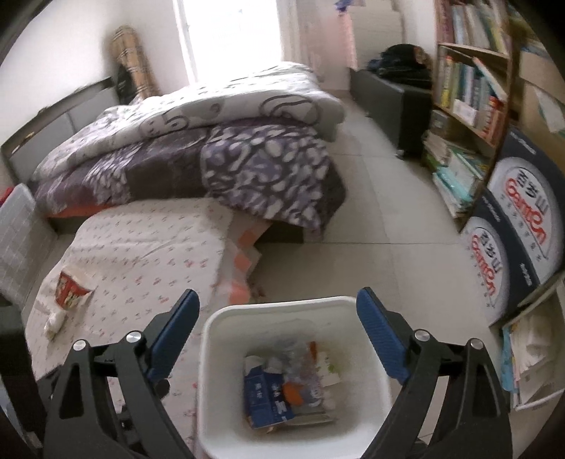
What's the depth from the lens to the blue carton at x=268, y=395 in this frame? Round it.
about 31 cm
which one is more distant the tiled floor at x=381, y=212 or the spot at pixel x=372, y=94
the spot at pixel x=372, y=94
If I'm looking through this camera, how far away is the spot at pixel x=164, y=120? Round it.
about 54 cm
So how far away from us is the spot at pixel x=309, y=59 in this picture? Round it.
about 164 cm
